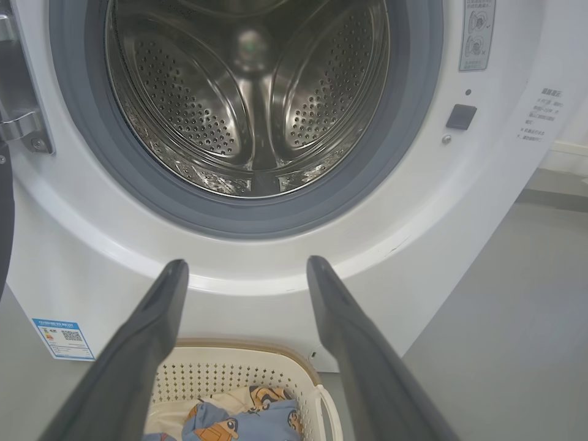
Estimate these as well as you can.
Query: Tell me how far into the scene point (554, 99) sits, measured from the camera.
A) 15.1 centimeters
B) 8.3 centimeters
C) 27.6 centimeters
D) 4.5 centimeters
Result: C
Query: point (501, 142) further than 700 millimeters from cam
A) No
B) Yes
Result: A
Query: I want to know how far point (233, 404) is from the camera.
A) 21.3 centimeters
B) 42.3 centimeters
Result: B
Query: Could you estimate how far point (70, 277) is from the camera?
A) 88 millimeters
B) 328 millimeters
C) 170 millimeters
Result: B
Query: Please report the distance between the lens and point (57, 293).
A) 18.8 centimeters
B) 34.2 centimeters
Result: B
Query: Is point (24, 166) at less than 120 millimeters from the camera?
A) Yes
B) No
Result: B
